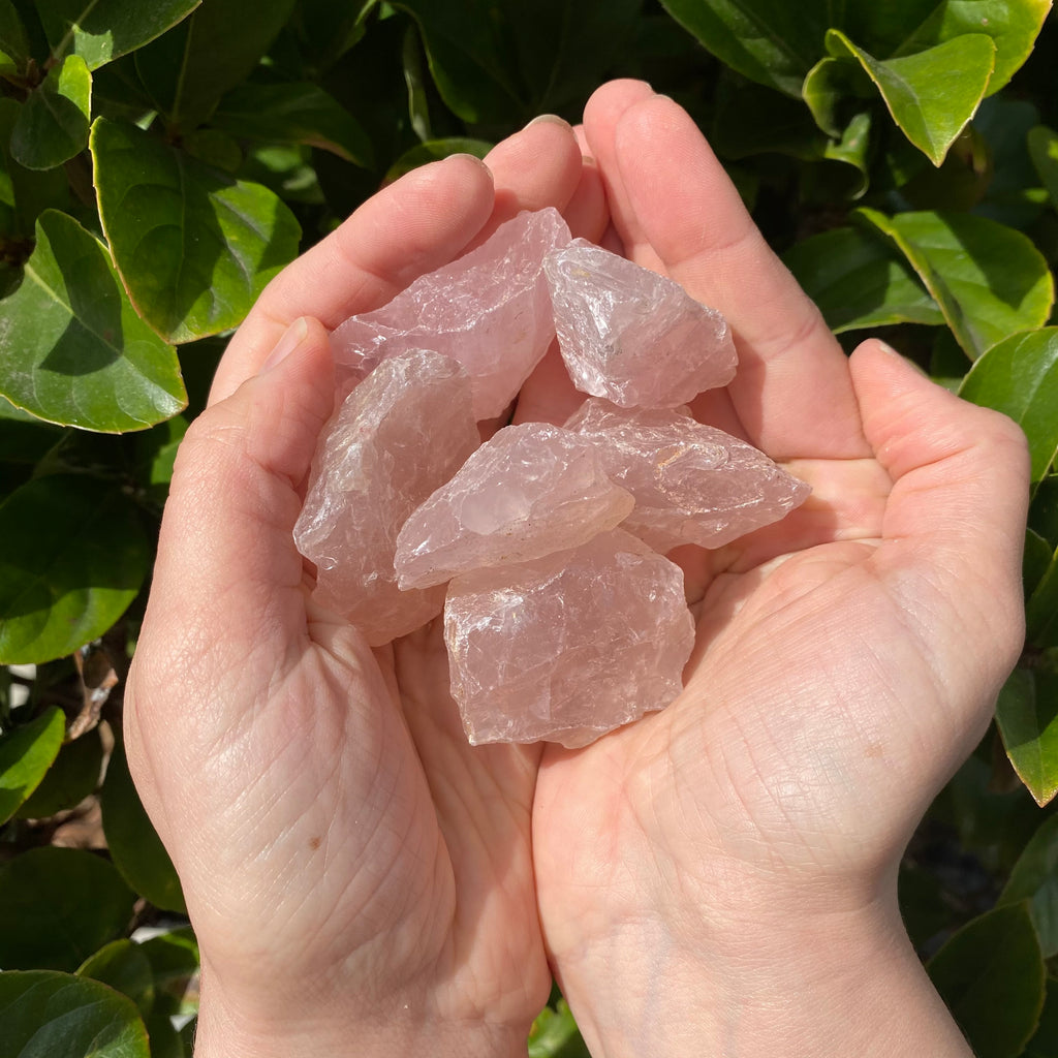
<question>Please tell me the depth of the green leaf near (186, 234) as seen from the camera.
A. 29.6 centimetres B. 16.3 centimetres</question>
<answer>A</answer>
<question>Please tell me the depth of the pink quartz chunk near (383, 487) as seen from the camera.
A. 20.2 centimetres B. 29.3 centimetres</question>
<answer>B</answer>
<question>Please tell me the depth of pixel (96, 527) as seen from the camera.
A. 8.7 centimetres B. 32.4 centimetres C. 13.5 centimetres D. 20.9 centimetres</question>
<answer>B</answer>
